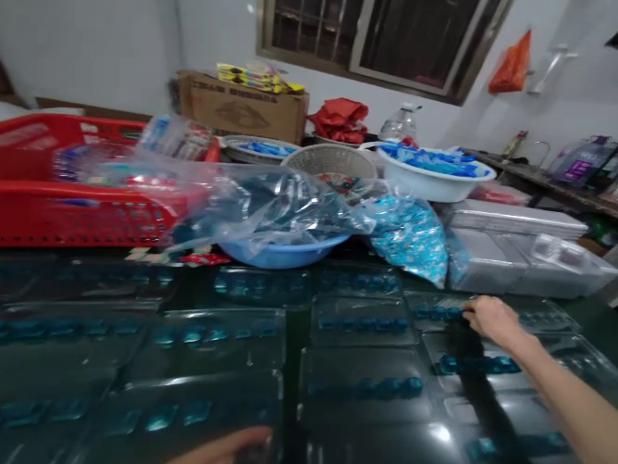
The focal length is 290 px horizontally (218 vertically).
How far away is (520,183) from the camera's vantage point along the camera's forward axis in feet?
5.059

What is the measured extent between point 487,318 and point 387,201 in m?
0.342

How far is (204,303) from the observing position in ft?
1.479

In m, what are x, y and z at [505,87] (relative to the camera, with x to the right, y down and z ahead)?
(1.289, -1.284, 1.721)

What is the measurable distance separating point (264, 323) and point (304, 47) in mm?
2051

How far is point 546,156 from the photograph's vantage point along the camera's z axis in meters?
1.883

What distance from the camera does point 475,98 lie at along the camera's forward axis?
1858 mm

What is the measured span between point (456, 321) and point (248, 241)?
0.363m

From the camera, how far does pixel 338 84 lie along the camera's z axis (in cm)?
172.7

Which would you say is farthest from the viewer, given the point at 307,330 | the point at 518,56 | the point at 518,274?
the point at 518,56

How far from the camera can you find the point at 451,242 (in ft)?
1.814

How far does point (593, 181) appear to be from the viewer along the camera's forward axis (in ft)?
4.589

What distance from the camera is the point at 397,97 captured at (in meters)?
1.847

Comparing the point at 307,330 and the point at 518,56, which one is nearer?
the point at 307,330

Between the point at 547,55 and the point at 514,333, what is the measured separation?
2286 millimetres

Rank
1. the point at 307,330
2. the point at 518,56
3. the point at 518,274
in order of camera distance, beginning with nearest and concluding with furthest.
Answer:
the point at 307,330 → the point at 518,274 → the point at 518,56

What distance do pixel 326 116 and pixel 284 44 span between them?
0.915m

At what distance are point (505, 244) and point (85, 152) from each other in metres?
0.877

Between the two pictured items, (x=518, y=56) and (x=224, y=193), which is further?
(x=518, y=56)

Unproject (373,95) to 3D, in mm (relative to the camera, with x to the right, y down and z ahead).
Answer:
(404, -1116, 1776)

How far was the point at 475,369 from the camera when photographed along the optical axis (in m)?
0.359

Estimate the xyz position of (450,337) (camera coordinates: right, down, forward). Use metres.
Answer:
(0.215, 0.217, 0.407)
